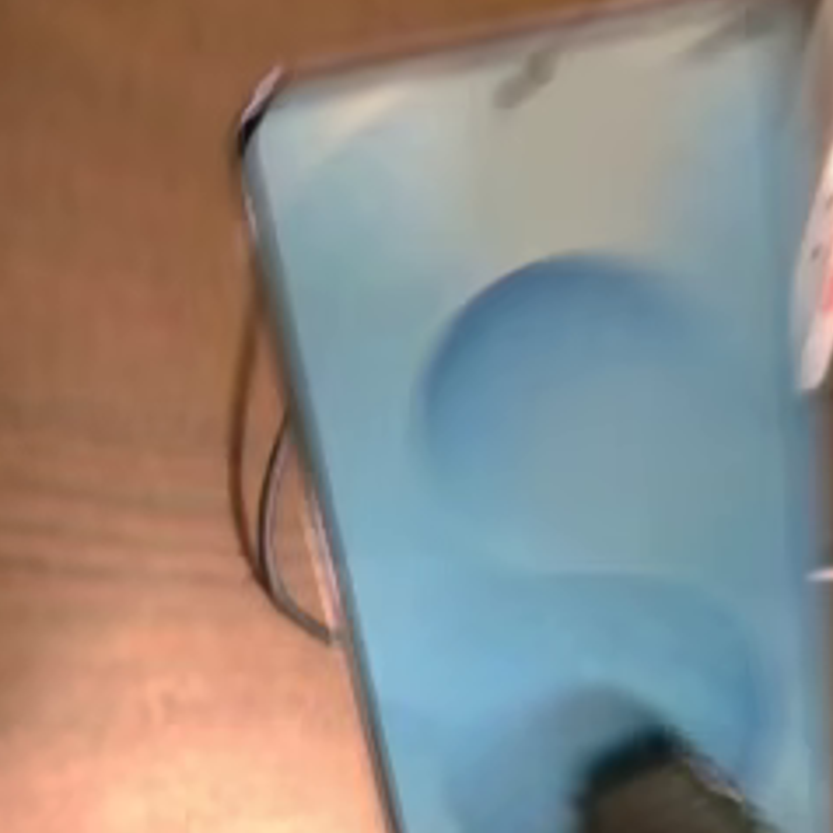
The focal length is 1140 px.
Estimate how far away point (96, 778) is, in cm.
35.1
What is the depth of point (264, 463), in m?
0.36
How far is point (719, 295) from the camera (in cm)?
14.2
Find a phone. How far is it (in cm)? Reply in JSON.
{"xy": [530, 187], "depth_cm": 13.3}
